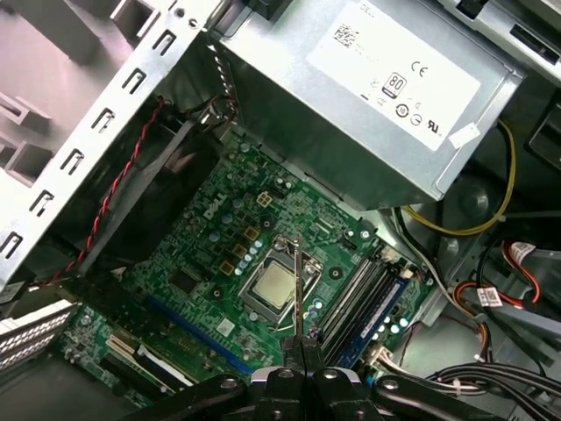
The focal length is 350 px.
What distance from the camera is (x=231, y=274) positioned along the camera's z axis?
0.304 m

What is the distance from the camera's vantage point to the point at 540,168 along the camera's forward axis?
0.836 feet

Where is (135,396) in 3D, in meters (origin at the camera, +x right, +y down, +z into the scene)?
(-0.126, 0.158, 0.297)

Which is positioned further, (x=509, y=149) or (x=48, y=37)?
(x=48, y=37)

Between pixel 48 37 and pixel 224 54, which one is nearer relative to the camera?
pixel 224 54

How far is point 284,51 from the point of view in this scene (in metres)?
0.169

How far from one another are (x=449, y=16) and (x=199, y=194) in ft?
0.726

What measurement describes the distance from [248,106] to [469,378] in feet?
0.839

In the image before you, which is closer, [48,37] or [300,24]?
[300,24]

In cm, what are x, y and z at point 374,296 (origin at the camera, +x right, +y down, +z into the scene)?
(8.1, 7.1, 29.6)

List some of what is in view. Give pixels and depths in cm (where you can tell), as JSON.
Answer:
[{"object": "grey power supply", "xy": [351, 88], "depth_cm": 16.9}, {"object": "ram", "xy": [298, 290]}]

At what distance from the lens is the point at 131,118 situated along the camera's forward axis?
151 mm

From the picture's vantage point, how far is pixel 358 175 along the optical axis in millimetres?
220

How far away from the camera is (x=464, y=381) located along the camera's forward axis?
257 mm

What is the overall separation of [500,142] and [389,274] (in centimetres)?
13.3

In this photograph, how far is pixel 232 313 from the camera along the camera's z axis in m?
0.303

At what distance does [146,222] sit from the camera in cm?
20.2

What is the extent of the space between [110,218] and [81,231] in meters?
0.017
